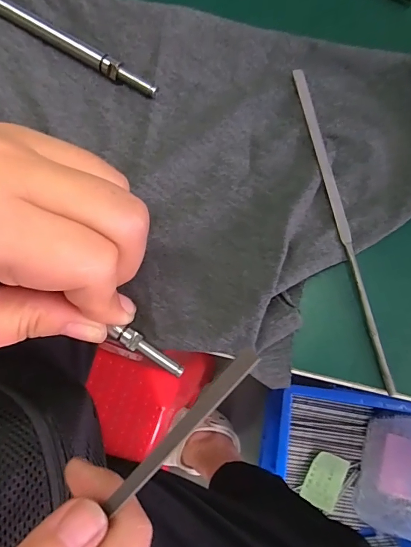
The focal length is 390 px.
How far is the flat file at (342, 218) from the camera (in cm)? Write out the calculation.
Endpoints: (297, 68), (391, 395)
Actual size ~ 13.9 cm
Size in the image = sqrt((391 - 297)**2 + (395 - 68)**2) = 340 px
Depth = focal length * actual size / size in the image = 390 * 13.9 / 340 = 15.9 cm
